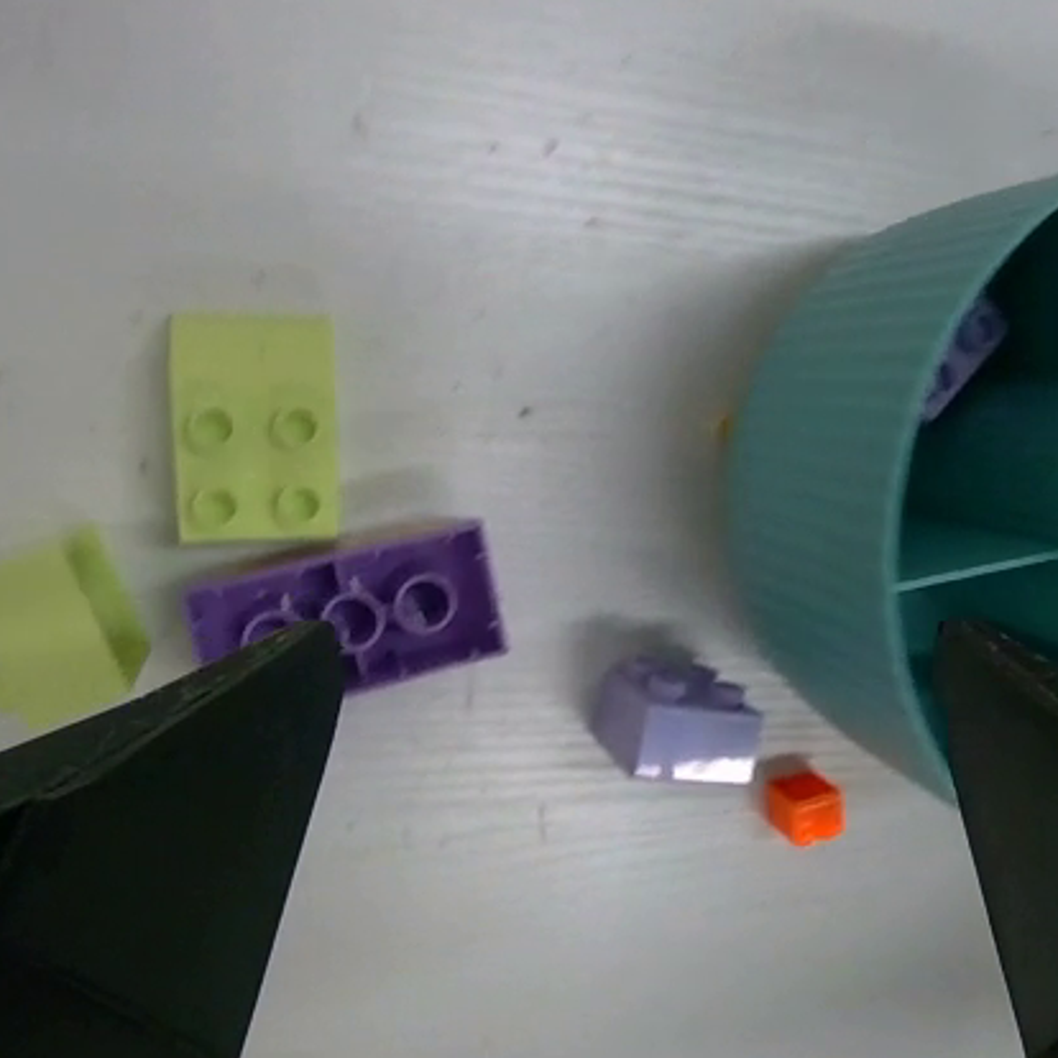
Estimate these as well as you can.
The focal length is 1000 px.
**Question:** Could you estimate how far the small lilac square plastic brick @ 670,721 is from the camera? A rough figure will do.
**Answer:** 235mm

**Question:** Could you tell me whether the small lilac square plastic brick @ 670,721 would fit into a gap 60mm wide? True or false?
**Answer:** true

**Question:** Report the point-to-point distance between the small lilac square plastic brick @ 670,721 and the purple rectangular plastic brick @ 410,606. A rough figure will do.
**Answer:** 66mm

